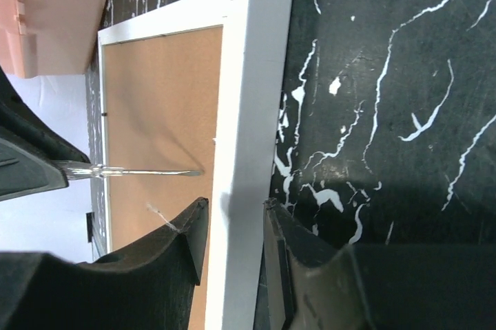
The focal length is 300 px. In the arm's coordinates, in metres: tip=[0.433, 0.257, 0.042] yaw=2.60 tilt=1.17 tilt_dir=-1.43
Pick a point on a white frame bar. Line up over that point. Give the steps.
White frame bar: pixel (254, 20)
Going straight down, the gripper lands at: (240, 202)
Gap right in the picture ≈ 0.016 m
Gap up in the picture ≈ 0.083 m
Picture right, in the arm's axes = (cos(yaw), sin(yaw)) = (cos(2.60), sin(2.60)) = (-0.857, 0.516)
Picture up, in the arm's axes = (-sin(yaw), cos(yaw)) = (-0.516, -0.857)
Move = gap right × picture right + gap up × picture up = 0.016 × (-0.857, 0.516) + 0.083 × (-0.516, -0.857) = (-0.057, -0.063) m
Target = tip + move = (0.433, 0.257) + (-0.057, -0.063) = (0.376, 0.194) m
Length of the move = √((-0.057)² + (-0.063)²) = 0.085 m
Lined up before the move (within 0.02 m)? 0.085 ≥ 0.02, so no
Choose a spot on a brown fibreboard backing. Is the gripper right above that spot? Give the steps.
Brown fibreboard backing: pixel (160, 71)
Going straight down, the gripper lands at: (240, 202)
Gap right in the picture ≈ -0.110 m
Gap up in the picture ≈ 0.086 m
Picture right, in the arm's axes = (cos(yaw), sin(yaw)) = (cos(2.60), sin(2.60)) = (-0.857, 0.516)
Picture up, in the arm's axes = (-sin(yaw), cos(yaw)) = (-0.516, -0.857)
Move = gap right × picture right + gap up × picture up = -0.110 × (-0.857, 0.516) + 0.086 × (-0.516, -0.857) = (0.050, -0.130) m
Target = tip + move = (0.433, 0.257) + (0.050, -0.130) = (0.483, 0.127) m
Length of the move = √(0.050² + (-0.130)²) = 0.139 m
Lined up (within 0.02 m)? 0.139 ≥ 0.02, so no
